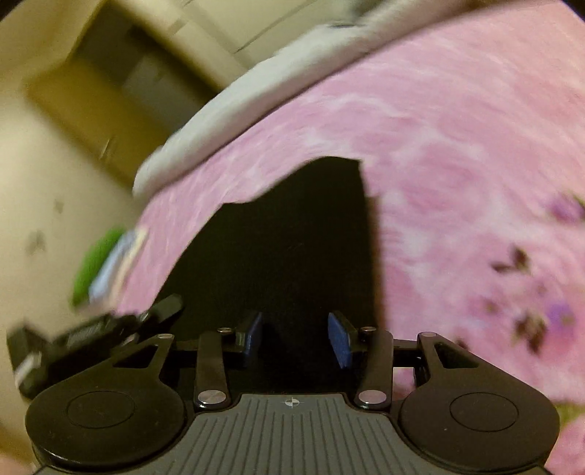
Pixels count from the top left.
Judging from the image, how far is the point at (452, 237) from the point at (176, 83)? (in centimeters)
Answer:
Roughly 328.2cm.
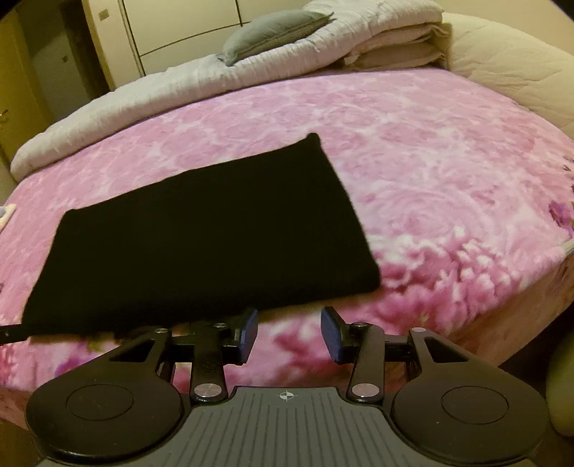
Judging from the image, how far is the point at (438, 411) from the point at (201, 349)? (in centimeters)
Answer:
Roughly 7.0cm.
